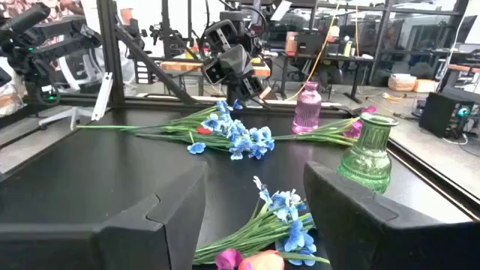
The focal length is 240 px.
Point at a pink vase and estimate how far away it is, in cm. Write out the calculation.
Pixel: (309, 100)
Edge pixels: (296, 106), (319, 110)
Span in pixels = √((319 - 296)² + (110 - 106)²) = 23 px
Actual span ≈ 5.4 cm
Distance = focal length × actual span / span in pixels = 240 × 5.4 / 23 = 56.3 cm
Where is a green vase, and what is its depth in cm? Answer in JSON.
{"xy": [365, 164], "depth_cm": 33.9}
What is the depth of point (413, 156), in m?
0.481
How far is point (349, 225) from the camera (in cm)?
7.2
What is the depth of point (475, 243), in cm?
3.9
